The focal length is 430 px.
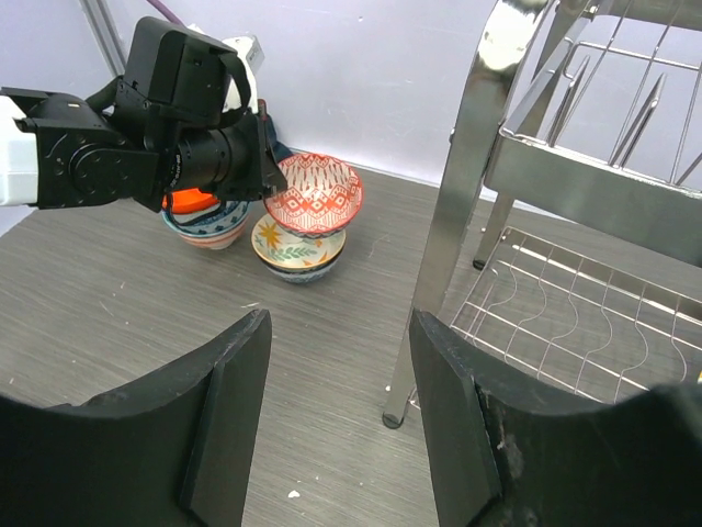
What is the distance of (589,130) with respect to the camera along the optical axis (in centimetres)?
59.2

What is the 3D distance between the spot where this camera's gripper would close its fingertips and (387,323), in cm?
41.1

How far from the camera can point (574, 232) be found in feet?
2.140

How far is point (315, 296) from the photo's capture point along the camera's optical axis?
0.580 m

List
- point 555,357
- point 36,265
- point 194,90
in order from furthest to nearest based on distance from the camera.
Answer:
1. point 36,265
2. point 555,357
3. point 194,90

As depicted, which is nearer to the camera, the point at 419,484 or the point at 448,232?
the point at 448,232

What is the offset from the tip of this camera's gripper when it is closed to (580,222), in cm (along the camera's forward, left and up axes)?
(4.8, -11.1, 3.9)

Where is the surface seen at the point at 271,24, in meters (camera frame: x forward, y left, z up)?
(0.667, 0.115, 0.380)

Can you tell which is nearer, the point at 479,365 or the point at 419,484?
the point at 479,365

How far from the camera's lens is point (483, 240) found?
0.575 meters

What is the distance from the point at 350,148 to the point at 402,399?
1.620ft

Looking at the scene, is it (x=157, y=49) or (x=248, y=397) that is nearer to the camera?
(x=248, y=397)

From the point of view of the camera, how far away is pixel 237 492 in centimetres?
10.7

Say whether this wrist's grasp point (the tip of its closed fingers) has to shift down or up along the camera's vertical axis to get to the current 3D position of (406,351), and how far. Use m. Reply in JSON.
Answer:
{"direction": "down", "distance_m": 0.051}

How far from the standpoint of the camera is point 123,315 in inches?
22.25

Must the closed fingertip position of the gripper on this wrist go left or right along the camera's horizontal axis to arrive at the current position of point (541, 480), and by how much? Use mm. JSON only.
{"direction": "right", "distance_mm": 28}

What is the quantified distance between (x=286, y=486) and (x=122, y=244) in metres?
0.436

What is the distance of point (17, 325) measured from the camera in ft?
1.827

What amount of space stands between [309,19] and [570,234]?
1.667 feet

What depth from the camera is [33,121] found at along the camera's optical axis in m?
0.257

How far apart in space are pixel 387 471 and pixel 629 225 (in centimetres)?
34.7

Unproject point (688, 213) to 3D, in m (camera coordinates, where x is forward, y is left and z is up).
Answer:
(0.171, -0.138, 0.022)

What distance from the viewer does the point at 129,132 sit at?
0.324m

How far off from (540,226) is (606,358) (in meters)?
0.226

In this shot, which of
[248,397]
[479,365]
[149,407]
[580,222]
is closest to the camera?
[149,407]

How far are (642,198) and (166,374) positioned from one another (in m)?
0.189

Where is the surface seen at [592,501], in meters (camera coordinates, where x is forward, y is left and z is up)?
(0.046, -0.026, -0.025)
